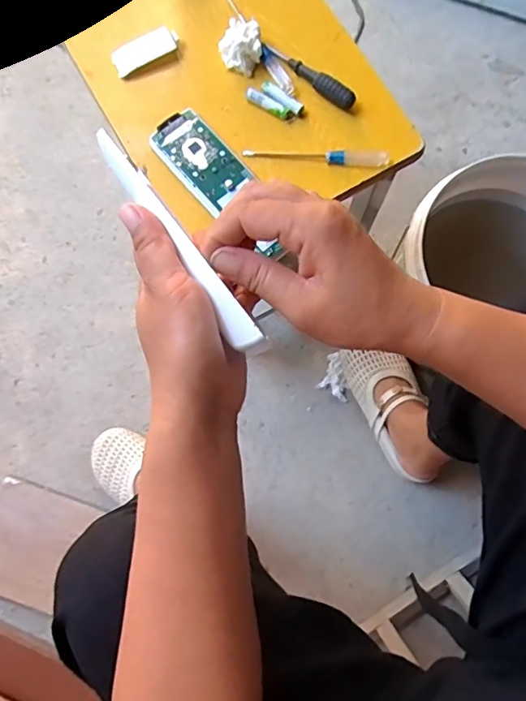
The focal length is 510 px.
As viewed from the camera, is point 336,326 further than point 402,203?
No

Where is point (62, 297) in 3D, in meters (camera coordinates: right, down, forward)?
(-0.348, -0.092, 0.876)

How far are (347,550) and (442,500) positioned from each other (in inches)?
6.67

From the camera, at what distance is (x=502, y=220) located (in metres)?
0.759

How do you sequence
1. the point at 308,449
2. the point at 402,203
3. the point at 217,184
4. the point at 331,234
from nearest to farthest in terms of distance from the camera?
the point at 331,234 < the point at 217,184 < the point at 308,449 < the point at 402,203

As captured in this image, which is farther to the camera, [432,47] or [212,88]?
[432,47]

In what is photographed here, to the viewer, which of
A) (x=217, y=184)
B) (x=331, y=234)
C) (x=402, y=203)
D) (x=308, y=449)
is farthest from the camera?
(x=402, y=203)

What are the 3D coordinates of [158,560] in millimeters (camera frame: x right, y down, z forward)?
(-55, 110, 265)

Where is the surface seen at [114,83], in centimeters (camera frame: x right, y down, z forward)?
(-13.4, -24.2, 45.8)

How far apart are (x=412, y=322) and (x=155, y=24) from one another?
39.4cm

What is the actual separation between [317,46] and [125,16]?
183mm

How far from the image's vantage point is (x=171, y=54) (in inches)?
18.23

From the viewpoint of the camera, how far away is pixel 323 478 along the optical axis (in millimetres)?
805

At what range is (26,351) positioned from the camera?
858 millimetres

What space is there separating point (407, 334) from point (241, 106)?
0.954 ft

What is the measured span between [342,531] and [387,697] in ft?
1.270

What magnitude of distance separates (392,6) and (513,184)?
0.499 metres

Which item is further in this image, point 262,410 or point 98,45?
point 262,410

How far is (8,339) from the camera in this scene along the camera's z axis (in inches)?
33.56

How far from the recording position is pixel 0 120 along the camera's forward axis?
0.930m

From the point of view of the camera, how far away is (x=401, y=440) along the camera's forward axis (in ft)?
2.455

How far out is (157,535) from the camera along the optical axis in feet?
0.876

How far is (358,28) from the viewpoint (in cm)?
95.7
